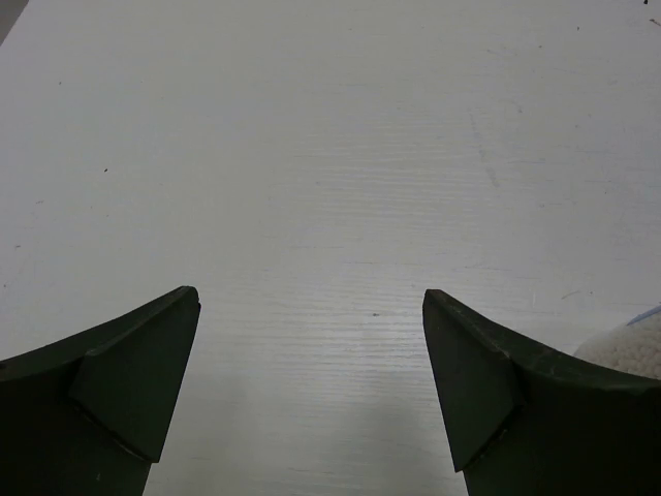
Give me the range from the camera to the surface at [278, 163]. Looks like 25.4 centimetres.
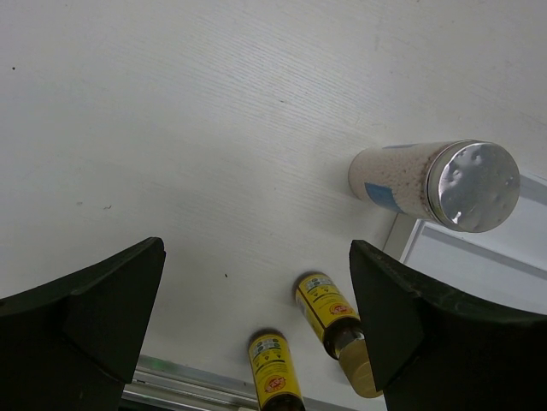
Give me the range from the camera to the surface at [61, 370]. Looks like 7.9 centimetres.
